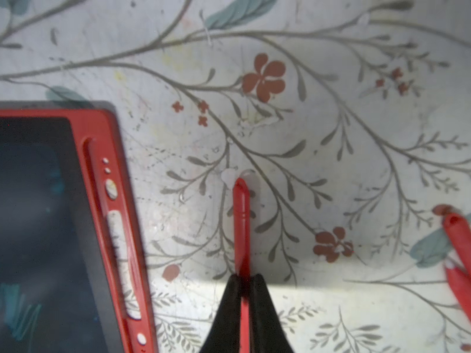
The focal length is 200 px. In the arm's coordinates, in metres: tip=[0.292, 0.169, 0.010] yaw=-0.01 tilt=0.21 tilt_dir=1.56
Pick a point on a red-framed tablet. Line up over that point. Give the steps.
Red-framed tablet: at (52, 180)
Spot straight below the gripper: (250, 279)
Gap right in the image ≈ -0.082 m
Gap up in the image ≈ 0.049 m
Image right, in the arm's axes = (cos(yaw), sin(yaw)) = (cos(-0.01), sin(-0.01)) = (1.000, -0.010)
Image up, in the arm's axes = (-sin(yaw), cos(yaw)) = (0.010, 1.000)
Move = gap right · image right + gap up · image up = -0.082 · (1.000, -0.010) + 0.049 · (0.010, 1.000) = (-0.082, 0.050) m
Target = tip + move = (0.292, 0.169) + (-0.082, 0.050) = (0.210, 0.219) m
Length of the move = √((-0.082)² + 0.050²) = 0.096 m
Already lined up (within 0.02 m)? 0.096 ≥ 0.02, so no
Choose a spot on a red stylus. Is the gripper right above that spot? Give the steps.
Red stylus: at (456, 226)
Spot straight below the gripper: (250, 279)
Gap right in the image ≈ 0.090 m
Gap up in the image ≈ 0.031 m
Image right, in the arm's axes = (cos(yaw), sin(yaw)) = (cos(-0.01), sin(-0.01)) = (1.000, -0.010)
Image up, in the arm's axes = (-sin(yaw), cos(yaw)) = (0.010, 1.000)
Move = gap right · image right + gap up · image up = 0.090 · (1.000, -0.010) + 0.031 · (0.010, 1.000) = (0.090, 0.030) m
Target = tip + move = (0.292, 0.169) + (0.090, 0.030) = (0.382, 0.199) m
Length of the move = √(0.090² + 0.030²) = 0.095 m
Lined up (within 0.02 m)? 0.095 ≥ 0.02, so no
